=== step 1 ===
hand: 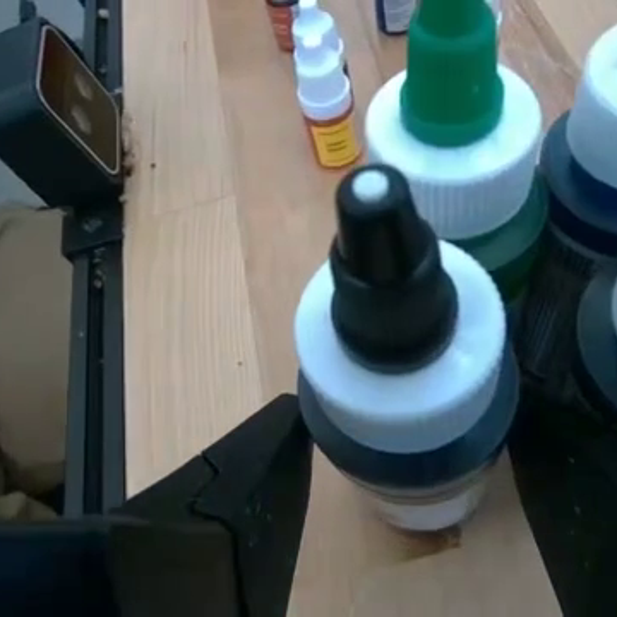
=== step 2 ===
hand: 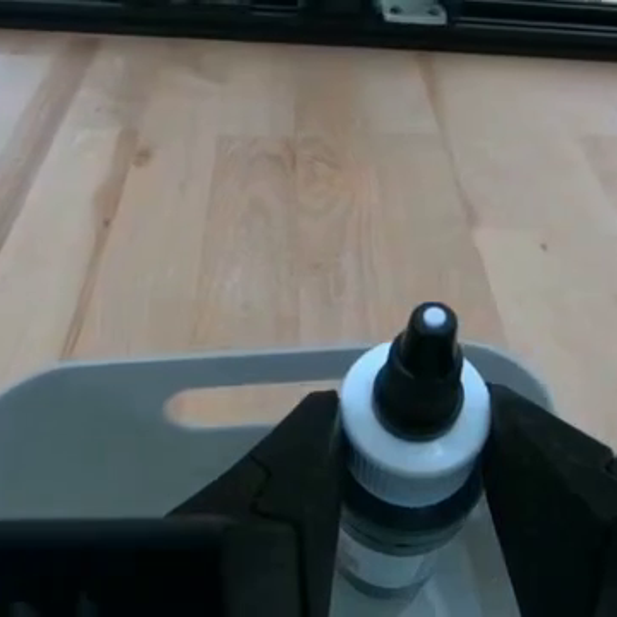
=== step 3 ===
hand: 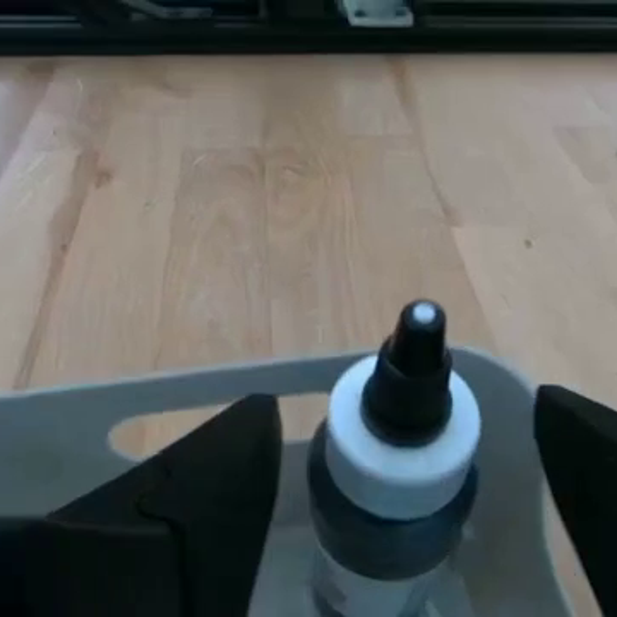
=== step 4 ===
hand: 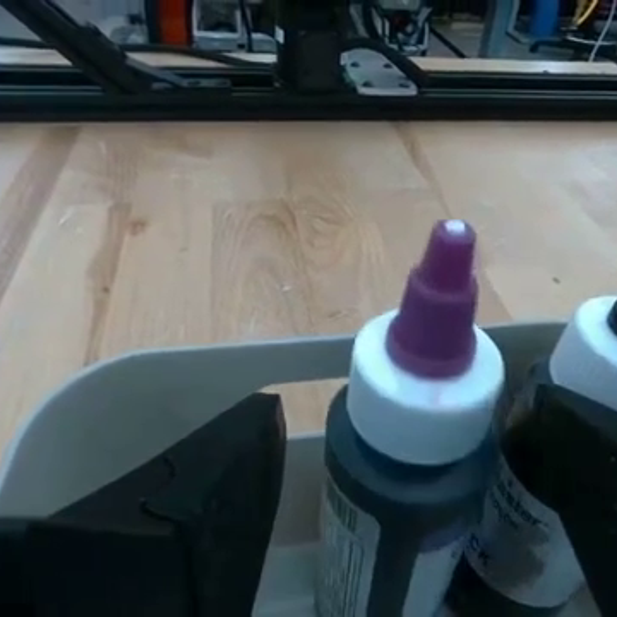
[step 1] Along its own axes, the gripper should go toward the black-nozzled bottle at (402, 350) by 5 millimetres left and 29 millimetres up.
